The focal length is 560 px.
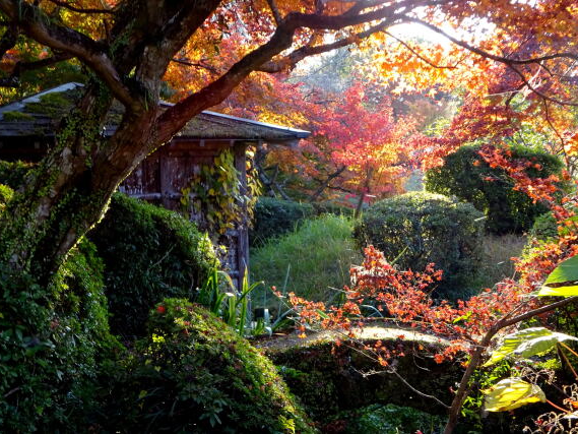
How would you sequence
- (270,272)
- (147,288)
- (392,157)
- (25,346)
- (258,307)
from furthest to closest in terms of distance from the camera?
(392,157)
(270,272)
(258,307)
(147,288)
(25,346)

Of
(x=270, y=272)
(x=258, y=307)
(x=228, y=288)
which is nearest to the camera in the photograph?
(x=228, y=288)

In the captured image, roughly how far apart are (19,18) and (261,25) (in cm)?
352

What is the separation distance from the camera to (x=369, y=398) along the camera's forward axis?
4.56 metres

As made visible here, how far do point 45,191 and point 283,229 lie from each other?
31.4ft

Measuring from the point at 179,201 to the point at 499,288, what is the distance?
196 inches

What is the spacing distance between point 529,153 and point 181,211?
716 cm

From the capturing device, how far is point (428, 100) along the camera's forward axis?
2329 centimetres

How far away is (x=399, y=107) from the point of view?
940 inches

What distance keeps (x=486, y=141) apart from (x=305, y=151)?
5.36m

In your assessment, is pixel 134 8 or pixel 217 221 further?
pixel 217 221

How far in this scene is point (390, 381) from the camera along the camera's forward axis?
4.58m

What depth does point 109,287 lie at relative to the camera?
16.2 ft

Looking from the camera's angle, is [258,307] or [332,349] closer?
[332,349]

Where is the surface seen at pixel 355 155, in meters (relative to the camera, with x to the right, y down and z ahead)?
(1.57, -1.47, 13.25)

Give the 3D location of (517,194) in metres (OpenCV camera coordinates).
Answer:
(4.47, -0.44, 10.86)

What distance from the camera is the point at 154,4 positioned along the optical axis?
2.98 meters

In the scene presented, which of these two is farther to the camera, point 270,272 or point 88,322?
point 270,272

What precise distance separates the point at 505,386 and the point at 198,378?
142cm

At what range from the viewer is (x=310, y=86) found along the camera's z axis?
2534cm

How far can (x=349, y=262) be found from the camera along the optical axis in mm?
9646

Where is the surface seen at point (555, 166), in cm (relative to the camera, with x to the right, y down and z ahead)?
(536, -102, 1118)

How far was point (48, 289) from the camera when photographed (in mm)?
3141
